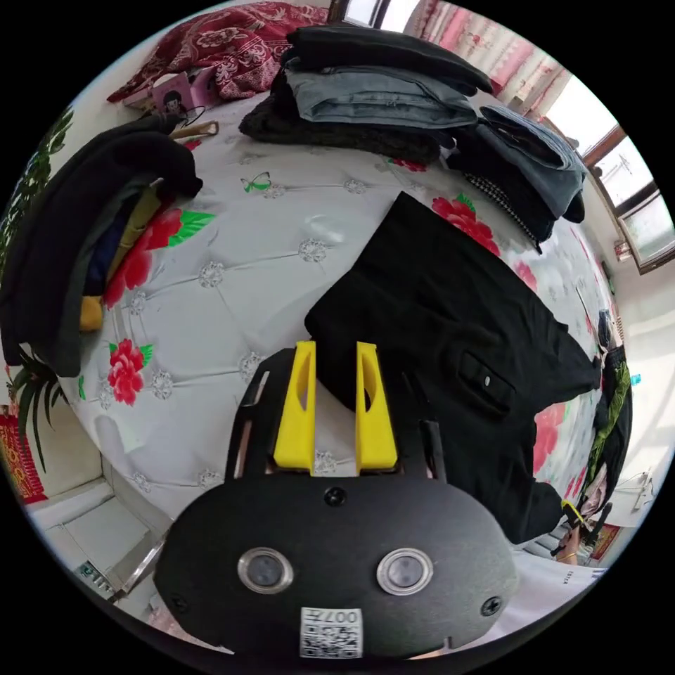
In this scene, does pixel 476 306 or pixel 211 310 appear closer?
pixel 211 310

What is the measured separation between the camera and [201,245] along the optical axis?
0.214 meters

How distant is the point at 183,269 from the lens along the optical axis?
0.206 metres

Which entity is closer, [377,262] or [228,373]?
[228,373]

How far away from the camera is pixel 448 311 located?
0.816ft

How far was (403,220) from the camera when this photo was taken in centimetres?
26.2

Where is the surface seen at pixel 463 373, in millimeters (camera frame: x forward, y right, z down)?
(232, 163, 42)

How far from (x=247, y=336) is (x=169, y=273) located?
158 millimetres

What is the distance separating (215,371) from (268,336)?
0.245ft

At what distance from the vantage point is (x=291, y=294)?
0.222m

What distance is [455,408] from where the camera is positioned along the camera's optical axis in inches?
8.92

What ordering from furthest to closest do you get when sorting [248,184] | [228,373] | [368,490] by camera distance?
[248,184] > [228,373] > [368,490]

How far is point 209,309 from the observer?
20.5 cm

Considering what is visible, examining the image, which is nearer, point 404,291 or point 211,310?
point 211,310

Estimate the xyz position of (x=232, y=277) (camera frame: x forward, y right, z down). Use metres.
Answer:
(0.215, -0.133, -0.079)

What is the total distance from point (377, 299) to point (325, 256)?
0.085 meters

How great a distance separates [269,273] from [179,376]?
0.168m

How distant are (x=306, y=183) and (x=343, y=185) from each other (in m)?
0.060

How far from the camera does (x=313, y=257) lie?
23.3 cm

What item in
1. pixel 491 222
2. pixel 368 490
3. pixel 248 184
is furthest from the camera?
pixel 491 222

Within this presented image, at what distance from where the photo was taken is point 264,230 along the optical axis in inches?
9.06

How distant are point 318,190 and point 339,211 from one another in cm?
5.5

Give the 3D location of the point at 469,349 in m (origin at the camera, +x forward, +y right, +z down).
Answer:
(0.242, 0.180, 0.011)
